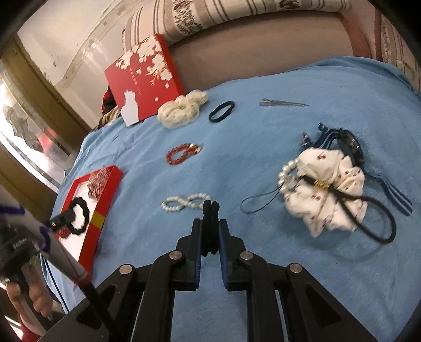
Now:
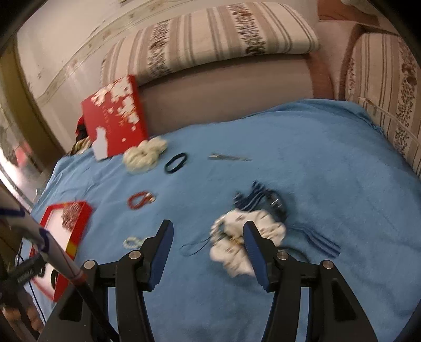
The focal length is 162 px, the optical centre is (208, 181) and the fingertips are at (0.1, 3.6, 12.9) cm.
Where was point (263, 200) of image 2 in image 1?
[335, 142]
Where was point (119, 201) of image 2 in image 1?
[156, 159]
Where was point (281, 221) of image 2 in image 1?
[359, 167]
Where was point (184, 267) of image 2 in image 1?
[248, 228]
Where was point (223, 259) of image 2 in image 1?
[308, 209]
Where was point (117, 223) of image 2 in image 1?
[153, 184]
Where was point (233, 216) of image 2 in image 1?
[313, 155]
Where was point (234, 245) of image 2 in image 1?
[318, 191]
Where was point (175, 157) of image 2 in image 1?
[220, 107]
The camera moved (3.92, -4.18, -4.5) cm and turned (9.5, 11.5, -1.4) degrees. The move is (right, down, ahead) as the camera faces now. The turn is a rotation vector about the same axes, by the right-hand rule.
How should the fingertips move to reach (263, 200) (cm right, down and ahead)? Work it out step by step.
Same point in image 1: (335, 142)
Lens distortion: too large to triangulate
Depth by eye ≈ 20.5 cm
Right of the camera ≈ 7.4 cm
Down from the camera ≈ 2.5 cm
From the fingertips = (right, down, depth) − fingertips = (7.4, 2.5, 20.5) − (0.1, 3.6, 12.9) = (7.3, -1.1, 7.6) cm
Between the fingers? no
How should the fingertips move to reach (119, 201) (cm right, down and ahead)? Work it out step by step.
Same point in image 1: (156, 159)
Lens distortion: too large to triangulate
Depth by eye ≈ 31.3 cm
Right of the camera ≈ -19.2 cm
Down from the camera ≈ 4.3 cm
From the fingertips = (right, down, depth) − fingertips = (-19.2, 4.3, 31.3) − (0.1, 3.6, 12.9) = (-19.3, 0.7, 18.4) cm
Between the fingers? no
